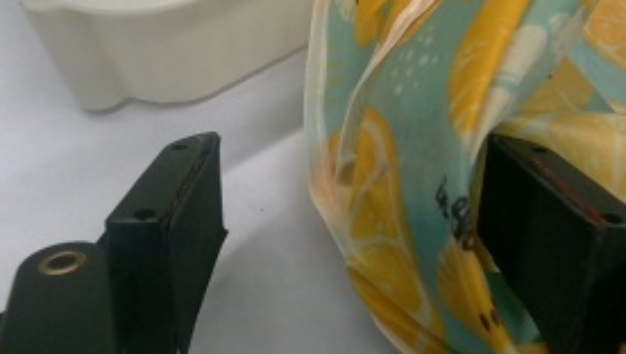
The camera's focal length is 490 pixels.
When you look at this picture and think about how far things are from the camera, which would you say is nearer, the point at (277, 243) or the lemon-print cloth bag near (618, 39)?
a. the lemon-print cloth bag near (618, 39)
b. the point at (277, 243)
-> b.
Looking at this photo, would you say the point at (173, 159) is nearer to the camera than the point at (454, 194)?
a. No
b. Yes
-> a.
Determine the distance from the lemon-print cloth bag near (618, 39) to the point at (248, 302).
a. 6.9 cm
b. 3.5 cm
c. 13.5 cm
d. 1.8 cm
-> c.
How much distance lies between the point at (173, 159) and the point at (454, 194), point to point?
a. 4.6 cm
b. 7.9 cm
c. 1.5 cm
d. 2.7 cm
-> a.
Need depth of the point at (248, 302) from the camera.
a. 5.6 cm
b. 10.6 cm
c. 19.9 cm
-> b.
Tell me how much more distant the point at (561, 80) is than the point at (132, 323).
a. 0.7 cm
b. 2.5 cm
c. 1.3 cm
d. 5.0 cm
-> d.
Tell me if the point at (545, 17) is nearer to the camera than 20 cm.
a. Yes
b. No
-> a.
